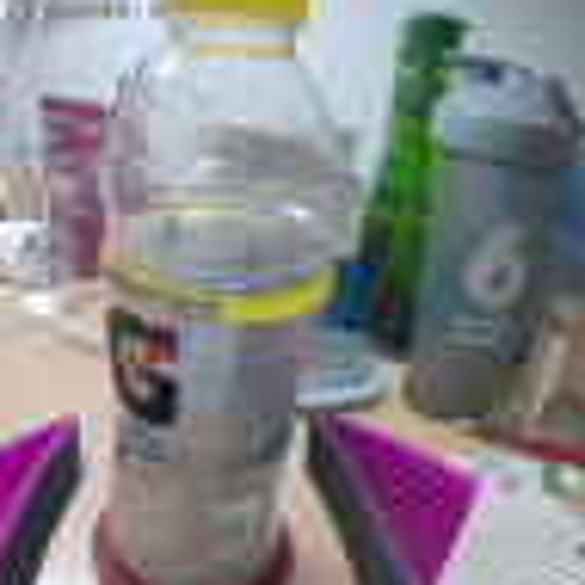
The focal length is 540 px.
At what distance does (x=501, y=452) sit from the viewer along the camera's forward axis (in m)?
0.32

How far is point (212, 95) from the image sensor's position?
0.378 feet

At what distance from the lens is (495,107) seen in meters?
0.27

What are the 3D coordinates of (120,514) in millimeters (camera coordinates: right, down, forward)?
(-61, 86, 185)

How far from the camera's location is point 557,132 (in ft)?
0.85

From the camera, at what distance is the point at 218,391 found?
141 mm

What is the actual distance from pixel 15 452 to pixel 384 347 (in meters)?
0.34

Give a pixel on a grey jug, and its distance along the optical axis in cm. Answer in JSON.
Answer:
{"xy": [495, 255], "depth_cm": 29.6}

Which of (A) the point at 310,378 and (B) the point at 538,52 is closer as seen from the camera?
(A) the point at 310,378

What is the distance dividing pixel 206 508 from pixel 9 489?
0.236ft

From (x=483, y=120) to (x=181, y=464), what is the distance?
0.737ft

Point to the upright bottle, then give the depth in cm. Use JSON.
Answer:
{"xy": [224, 280], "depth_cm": 12.7}

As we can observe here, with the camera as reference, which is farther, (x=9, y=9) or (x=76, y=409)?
(x=9, y=9)

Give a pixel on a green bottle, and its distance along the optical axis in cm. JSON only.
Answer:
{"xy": [415, 163], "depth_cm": 38.6}

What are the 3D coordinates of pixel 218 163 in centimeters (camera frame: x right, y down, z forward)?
(-1.6, -2.8, 11.6)

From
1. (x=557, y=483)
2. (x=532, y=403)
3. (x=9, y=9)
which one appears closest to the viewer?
(x=557, y=483)

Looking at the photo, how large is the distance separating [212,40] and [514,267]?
241 mm

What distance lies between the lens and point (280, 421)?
0.16 meters

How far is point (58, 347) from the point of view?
1.209 feet

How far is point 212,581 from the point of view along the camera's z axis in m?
0.19
